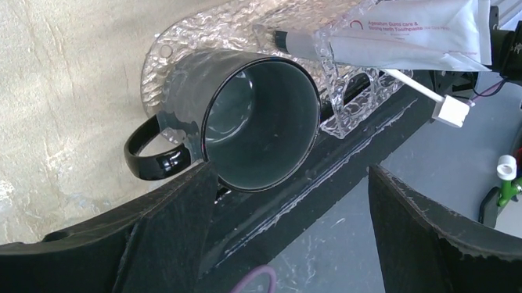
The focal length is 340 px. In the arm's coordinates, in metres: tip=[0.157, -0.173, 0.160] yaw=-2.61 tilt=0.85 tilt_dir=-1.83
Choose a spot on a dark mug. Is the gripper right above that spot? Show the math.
Dark mug: pixel (241, 102)
Where the gripper would land: (173, 101)
Gap right in the picture ≈ 0.051 m
Gap up in the picture ≈ -0.006 m
Picture right, in the arm's axes = (cos(yaw), sin(yaw)) = (cos(-2.61), sin(-2.61)) = (-0.862, -0.507)
Picture up, in the arm's axes = (-sin(yaw), cos(yaw)) = (0.507, -0.862)
Move = gap right × picture right + gap up × picture up = 0.051 × (-0.862, -0.507) + (-0.006) × (0.507, -0.862) = (-0.047, -0.021) m
New position = tip + move = (0.157, -0.173) + (-0.047, -0.021) = (0.110, -0.194) m
Distance to move = √((-0.047)² + (-0.021)²) = 0.051 m
Lined up (within 0.02 m)? 0.051 ≥ 0.02, so no
